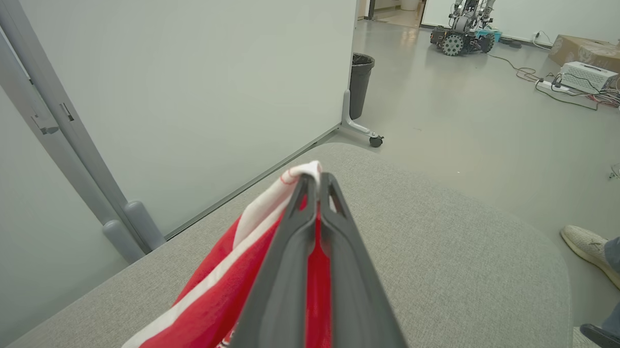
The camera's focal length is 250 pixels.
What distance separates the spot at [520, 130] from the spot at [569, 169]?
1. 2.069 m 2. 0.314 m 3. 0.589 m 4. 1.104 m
2. 0.314 m
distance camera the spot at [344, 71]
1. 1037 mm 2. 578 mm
1. 1037 mm
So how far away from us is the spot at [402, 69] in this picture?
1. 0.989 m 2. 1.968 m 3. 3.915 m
2. 1.968 m
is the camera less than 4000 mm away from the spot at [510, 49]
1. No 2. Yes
2. Yes
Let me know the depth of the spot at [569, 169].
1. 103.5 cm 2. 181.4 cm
1. 103.5 cm
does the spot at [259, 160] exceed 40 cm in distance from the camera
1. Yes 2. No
1. Yes
